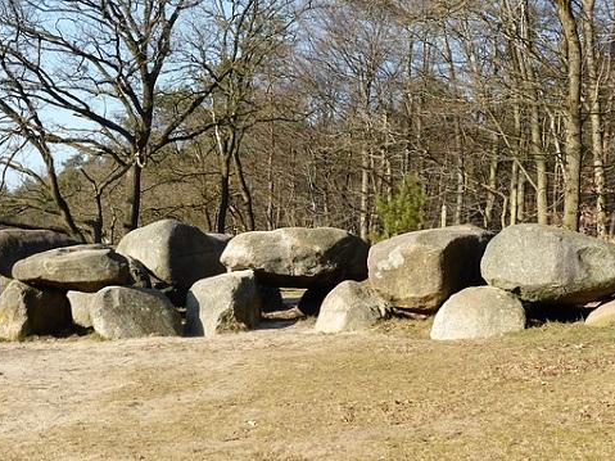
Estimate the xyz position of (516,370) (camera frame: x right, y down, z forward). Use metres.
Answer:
(2.08, 1.39, 8.12)

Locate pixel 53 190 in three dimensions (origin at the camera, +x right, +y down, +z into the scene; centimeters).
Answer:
(-679, -106, 2190)

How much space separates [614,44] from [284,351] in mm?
15086

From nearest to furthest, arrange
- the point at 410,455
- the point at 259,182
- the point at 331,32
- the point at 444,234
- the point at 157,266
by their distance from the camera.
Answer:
1. the point at 410,455
2. the point at 444,234
3. the point at 157,266
4. the point at 331,32
5. the point at 259,182

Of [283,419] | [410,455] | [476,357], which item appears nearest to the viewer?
[410,455]

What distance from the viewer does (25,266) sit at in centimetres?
1291

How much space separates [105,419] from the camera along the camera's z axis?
25.3 feet

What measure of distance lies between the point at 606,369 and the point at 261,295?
26.3 feet

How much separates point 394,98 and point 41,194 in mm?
11805

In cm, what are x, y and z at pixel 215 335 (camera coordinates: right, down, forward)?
(-140, 160, 1242)

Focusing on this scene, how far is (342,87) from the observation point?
27.7 m

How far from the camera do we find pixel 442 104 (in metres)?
22.5

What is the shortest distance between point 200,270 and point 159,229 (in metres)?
1.09

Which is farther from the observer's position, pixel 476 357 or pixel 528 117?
pixel 528 117

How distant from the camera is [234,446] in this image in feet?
21.6

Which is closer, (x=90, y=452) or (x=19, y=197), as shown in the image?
(x=90, y=452)

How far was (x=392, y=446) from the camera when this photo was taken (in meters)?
6.22

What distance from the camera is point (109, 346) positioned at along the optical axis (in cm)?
1164

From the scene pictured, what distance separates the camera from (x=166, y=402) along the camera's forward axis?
829 cm

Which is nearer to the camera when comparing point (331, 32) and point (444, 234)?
point (444, 234)

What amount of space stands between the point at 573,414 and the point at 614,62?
17380mm

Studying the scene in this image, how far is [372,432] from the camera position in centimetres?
669

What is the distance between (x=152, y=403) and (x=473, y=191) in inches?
707
